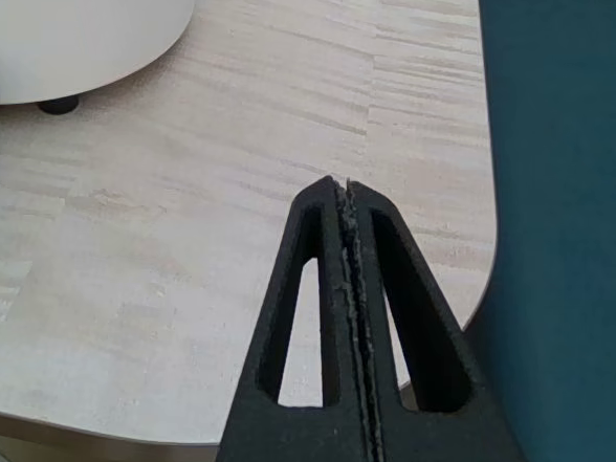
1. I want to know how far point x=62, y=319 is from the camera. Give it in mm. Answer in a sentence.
The depth is 244 millimeters.
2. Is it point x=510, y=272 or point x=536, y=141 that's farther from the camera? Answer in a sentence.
Point x=536, y=141 is the farther one.
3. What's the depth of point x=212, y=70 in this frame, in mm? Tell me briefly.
Estimated at 358 millimeters.
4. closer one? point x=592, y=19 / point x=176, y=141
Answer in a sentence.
Point x=176, y=141 is closer.
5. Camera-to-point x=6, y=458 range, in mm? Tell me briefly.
Around 955 millimeters.
